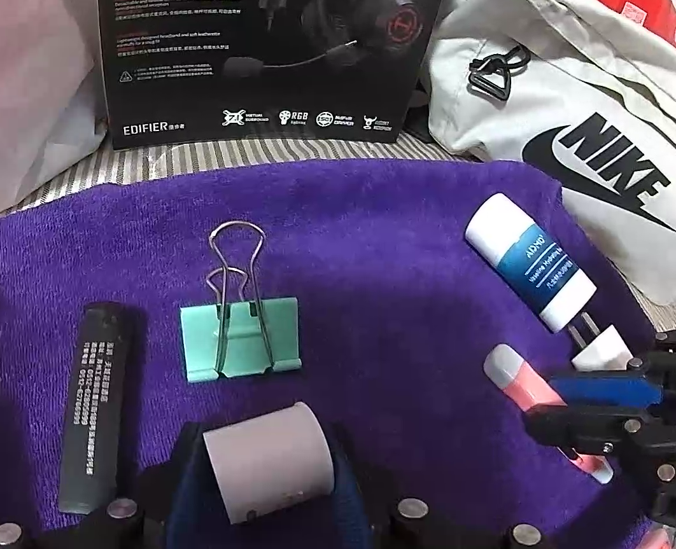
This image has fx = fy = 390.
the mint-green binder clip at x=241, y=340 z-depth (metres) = 0.129
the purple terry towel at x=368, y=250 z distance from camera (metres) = 0.192
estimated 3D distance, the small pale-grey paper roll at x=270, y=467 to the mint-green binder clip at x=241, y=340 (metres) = 0.050
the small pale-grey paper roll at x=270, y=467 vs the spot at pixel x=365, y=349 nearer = small pale-grey paper roll at x=270, y=467
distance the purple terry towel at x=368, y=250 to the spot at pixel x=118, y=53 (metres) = 0.179
